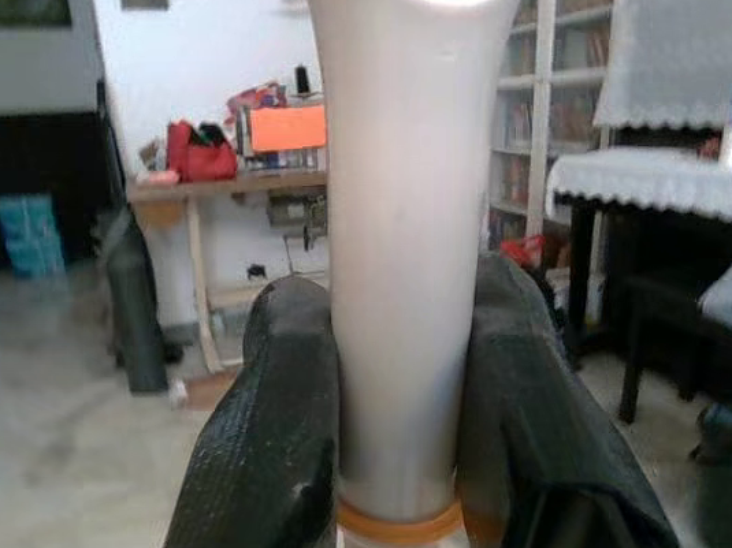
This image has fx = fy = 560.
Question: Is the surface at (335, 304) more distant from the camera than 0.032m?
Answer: yes

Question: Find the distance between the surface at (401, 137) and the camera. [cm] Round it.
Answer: roughly 7cm

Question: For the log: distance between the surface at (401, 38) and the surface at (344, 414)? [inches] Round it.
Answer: roughly 2in

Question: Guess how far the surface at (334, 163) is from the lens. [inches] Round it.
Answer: roughly 3in

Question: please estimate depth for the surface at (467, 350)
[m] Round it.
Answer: roughly 0.08m

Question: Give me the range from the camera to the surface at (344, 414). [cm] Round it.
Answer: roughly 8cm

